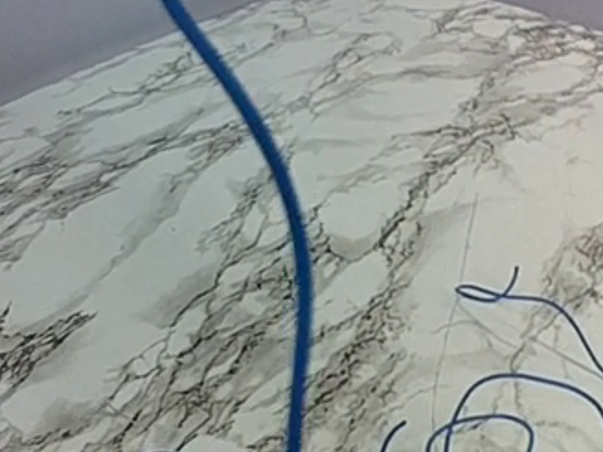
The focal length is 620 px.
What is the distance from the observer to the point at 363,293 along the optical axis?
1.066ft

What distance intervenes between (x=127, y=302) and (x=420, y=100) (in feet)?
0.917

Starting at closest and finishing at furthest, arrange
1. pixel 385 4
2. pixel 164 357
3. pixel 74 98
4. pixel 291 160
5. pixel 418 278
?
pixel 164 357 → pixel 418 278 → pixel 291 160 → pixel 74 98 → pixel 385 4

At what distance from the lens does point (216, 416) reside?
0.891 feet

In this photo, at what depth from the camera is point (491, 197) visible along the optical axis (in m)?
0.378

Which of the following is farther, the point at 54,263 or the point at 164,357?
the point at 54,263

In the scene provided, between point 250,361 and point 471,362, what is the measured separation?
10.5 centimetres

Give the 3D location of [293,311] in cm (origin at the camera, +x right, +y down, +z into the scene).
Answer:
(-0.4, 4.4, 31.9)

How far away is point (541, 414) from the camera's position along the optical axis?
255 mm

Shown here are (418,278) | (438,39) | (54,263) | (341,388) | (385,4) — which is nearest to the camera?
(341,388)

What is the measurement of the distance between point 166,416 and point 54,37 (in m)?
0.460

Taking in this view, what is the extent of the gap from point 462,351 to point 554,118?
242 millimetres

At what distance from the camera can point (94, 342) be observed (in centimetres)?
30.9

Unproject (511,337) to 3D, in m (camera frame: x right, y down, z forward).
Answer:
(0.103, 0.056, 0.291)

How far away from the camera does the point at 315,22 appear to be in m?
0.627

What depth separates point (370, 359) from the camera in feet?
0.955

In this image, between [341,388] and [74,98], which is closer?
[341,388]

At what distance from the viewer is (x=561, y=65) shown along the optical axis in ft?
1.690

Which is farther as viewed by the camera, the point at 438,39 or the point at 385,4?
the point at 385,4

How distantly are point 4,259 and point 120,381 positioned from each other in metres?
0.138

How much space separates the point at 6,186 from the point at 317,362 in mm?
285

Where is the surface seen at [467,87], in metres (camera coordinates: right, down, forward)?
(0.138, -0.114, 0.494)

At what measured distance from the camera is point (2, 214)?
406 mm
